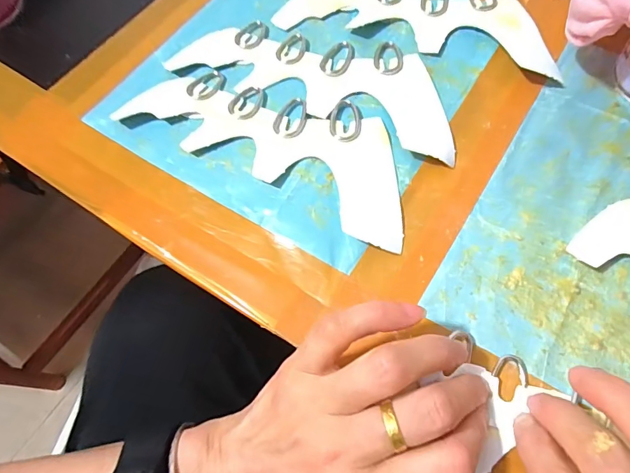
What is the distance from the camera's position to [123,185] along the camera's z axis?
0.29 meters

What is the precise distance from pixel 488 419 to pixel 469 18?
279 millimetres

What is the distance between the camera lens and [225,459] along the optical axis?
20.9 centimetres

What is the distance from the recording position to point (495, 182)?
254 mm

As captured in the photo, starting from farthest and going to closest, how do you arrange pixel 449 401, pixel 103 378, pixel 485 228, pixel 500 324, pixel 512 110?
pixel 103 378 → pixel 512 110 → pixel 485 228 → pixel 500 324 → pixel 449 401

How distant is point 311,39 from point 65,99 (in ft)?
0.60

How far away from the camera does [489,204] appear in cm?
24.8

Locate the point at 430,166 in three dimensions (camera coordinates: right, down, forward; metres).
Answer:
(0.075, -0.045, 0.264)

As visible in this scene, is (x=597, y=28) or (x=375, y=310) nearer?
(x=375, y=310)

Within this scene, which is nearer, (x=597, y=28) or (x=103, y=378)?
(x=597, y=28)

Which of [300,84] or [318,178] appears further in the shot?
[300,84]

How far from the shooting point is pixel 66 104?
1.087 feet

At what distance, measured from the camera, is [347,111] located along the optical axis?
29.0 centimetres

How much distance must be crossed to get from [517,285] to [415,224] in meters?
0.07

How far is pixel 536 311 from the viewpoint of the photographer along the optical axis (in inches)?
8.61

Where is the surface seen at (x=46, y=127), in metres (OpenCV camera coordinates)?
(-0.182, -0.075, 0.323)

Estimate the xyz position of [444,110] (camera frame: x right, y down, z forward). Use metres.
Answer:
(0.088, -0.086, 0.278)

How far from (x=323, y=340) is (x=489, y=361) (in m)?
0.10

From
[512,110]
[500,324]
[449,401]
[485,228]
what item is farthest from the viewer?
[512,110]

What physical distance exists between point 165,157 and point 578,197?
0.27 metres

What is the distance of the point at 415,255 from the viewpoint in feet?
0.80

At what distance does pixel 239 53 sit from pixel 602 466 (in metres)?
0.33

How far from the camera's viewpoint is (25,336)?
101.5cm
